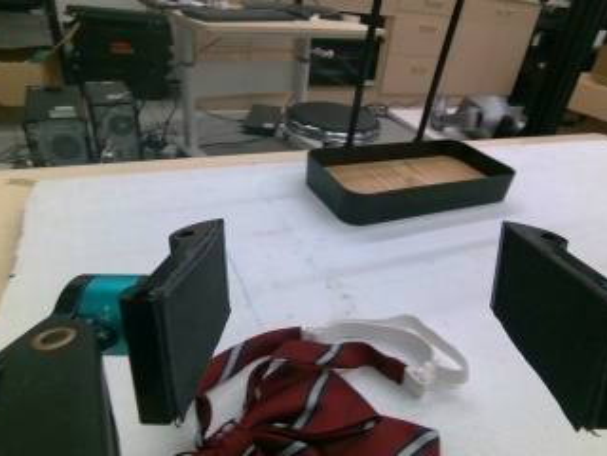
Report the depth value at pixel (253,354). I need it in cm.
21.6

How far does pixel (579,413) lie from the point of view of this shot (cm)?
7.2

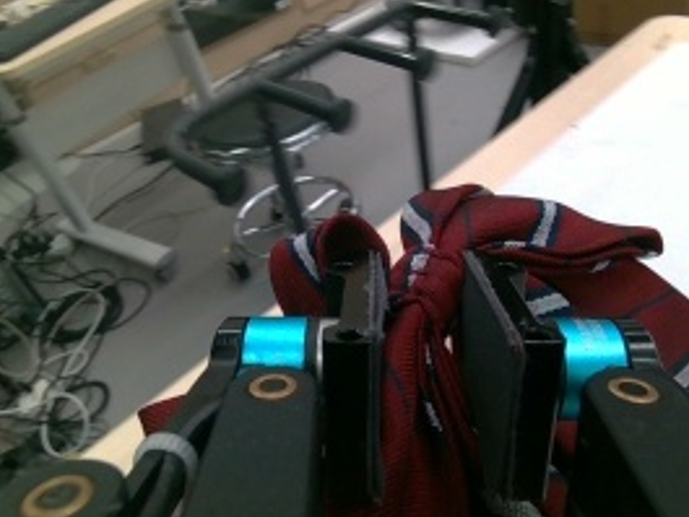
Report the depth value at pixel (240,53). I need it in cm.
275.4

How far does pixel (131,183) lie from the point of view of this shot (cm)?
212.6

